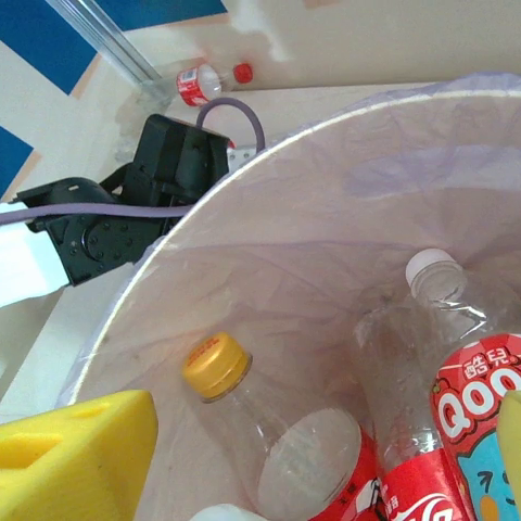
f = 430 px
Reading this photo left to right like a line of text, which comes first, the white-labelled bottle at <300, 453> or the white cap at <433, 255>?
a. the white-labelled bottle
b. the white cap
a.
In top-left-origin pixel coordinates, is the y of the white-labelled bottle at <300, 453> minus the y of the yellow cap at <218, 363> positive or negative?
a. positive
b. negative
a.
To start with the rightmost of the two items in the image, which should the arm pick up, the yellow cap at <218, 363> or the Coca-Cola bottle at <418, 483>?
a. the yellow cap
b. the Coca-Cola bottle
b.
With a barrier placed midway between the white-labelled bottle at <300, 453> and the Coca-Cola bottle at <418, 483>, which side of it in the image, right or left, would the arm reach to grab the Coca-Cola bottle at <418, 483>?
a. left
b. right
b.
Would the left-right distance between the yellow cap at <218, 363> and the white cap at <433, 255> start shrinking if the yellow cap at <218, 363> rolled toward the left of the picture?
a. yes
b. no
b.
